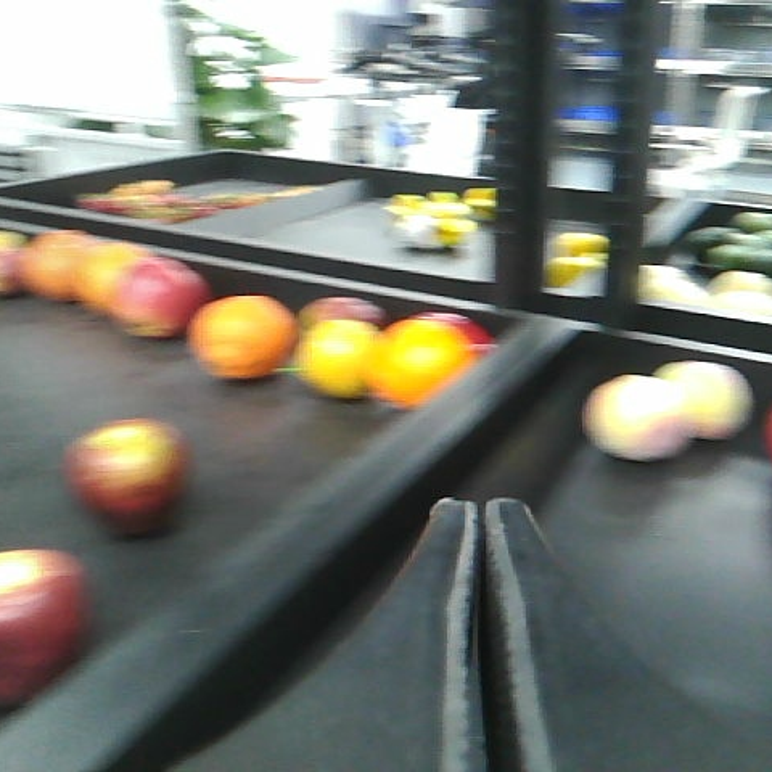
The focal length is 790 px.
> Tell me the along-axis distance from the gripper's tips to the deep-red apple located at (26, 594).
Approximately 0.259 meters
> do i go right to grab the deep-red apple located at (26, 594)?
No
